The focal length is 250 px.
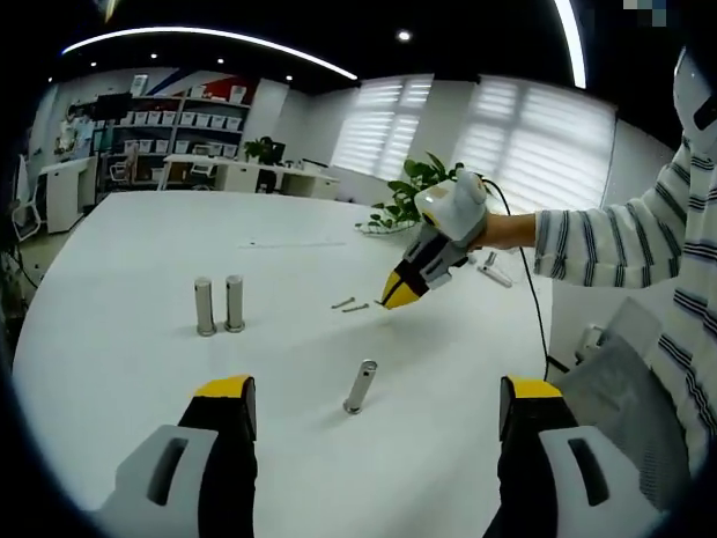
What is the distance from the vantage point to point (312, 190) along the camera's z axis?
3.207m

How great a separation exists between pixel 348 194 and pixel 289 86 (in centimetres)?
317.5

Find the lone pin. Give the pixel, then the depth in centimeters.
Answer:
[360, 385], 19.2 centimeters

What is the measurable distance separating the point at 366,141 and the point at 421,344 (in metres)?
3.821

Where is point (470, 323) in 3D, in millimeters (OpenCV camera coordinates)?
(218, 107, 439)

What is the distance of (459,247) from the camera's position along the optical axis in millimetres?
280

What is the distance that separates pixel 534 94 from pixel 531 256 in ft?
6.688

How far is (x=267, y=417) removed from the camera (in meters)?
0.175

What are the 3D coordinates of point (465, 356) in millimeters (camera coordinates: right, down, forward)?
(162, 135, 333)

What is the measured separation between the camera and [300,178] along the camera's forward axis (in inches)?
136.59

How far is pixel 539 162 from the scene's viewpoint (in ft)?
5.775

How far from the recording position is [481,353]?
0.350 metres

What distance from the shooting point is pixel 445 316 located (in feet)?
1.452

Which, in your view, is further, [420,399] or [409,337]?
[409,337]

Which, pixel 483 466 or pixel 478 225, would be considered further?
pixel 478 225

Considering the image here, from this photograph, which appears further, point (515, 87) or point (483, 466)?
point (515, 87)

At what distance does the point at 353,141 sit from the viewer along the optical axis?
3.735 m

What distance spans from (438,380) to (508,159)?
8.458 ft
